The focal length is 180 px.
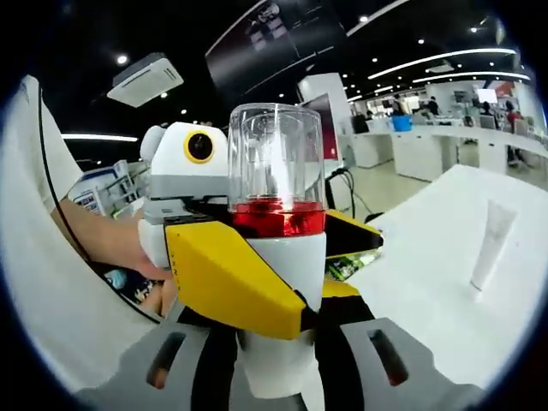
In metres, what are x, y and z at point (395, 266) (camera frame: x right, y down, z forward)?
(0.268, 0.145, 0.323)

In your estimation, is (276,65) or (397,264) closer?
(397,264)

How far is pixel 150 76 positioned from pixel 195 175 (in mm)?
2550

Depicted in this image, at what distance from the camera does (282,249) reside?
0.065 meters

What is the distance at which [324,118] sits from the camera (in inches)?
20.32

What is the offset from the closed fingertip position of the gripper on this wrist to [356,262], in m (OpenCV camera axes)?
(0.183, 0.089, 0.259)

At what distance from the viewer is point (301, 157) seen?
7.2 centimetres

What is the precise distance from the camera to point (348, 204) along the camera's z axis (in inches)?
84.91

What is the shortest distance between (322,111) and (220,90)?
479 millimetres

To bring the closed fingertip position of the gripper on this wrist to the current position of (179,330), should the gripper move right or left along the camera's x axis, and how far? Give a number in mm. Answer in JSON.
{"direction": "left", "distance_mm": 50}

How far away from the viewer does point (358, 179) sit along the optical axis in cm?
298.0

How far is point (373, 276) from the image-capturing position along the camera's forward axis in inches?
12.88

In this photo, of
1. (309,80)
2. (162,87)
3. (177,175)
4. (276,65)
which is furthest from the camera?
(309,80)

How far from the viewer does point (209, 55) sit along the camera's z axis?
588 millimetres

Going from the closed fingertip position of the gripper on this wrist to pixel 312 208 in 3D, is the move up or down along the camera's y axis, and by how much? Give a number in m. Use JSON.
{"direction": "up", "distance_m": 0.053}

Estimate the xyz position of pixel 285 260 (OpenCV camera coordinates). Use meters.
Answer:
(0.004, 0.022, 0.065)

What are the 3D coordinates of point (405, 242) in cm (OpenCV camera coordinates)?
(33.5, 10.4, 37.2)

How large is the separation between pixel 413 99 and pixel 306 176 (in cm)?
615.0

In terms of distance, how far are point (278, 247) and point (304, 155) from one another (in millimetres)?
38

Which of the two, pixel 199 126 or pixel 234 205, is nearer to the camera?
pixel 234 205

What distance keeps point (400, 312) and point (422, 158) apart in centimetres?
273.5

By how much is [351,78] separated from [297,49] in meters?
5.398

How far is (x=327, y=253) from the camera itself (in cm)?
8.9

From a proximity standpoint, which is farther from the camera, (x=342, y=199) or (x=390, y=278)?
(x=342, y=199)

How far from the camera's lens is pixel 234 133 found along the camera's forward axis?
0.075 metres

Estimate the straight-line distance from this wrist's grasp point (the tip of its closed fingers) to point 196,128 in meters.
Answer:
0.142

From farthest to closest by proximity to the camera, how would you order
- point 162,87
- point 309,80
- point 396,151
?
point 309,80 → point 396,151 → point 162,87
